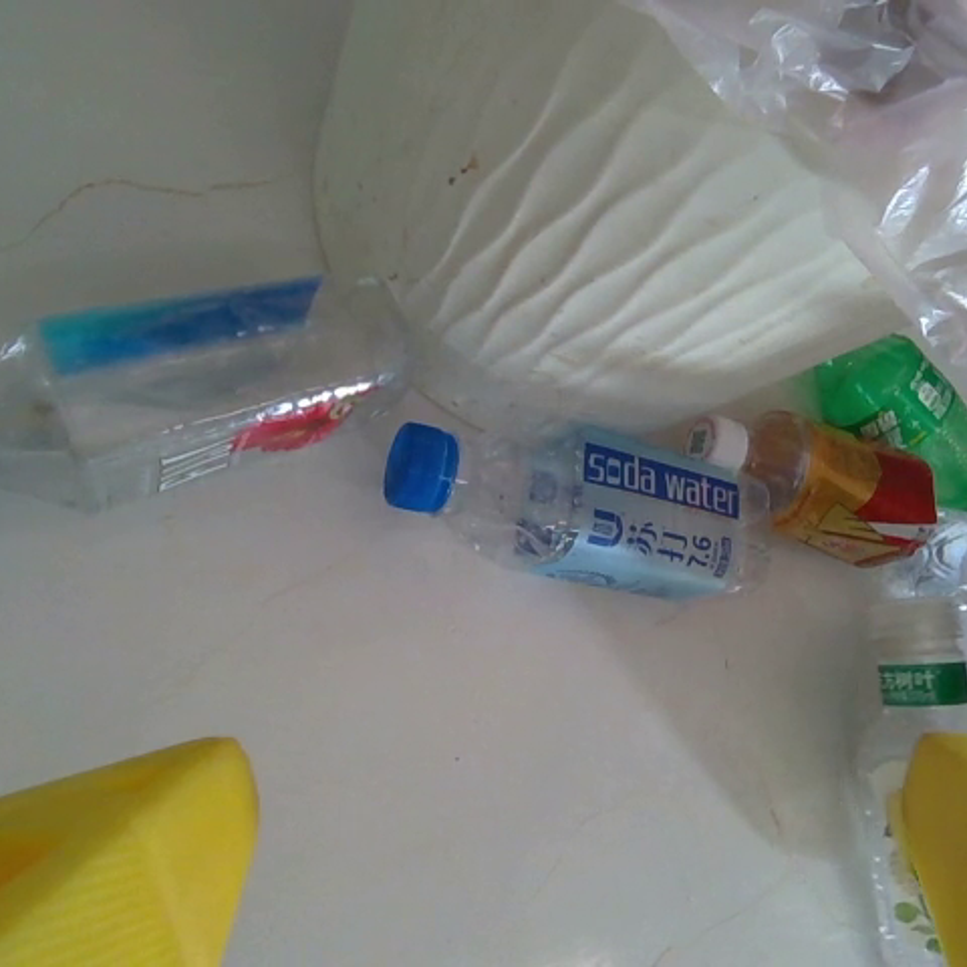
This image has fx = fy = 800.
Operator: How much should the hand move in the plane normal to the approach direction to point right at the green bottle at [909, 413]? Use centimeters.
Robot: right: 17.8 centimeters, then down: 7.6 centimeters
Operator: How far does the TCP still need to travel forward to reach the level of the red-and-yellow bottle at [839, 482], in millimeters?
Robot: 263 millimeters
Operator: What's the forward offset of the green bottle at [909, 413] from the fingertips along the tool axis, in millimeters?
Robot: 324 millimeters
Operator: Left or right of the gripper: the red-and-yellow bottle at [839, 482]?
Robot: right
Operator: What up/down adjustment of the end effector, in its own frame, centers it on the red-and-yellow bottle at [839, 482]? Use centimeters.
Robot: down: 8.7 centimeters
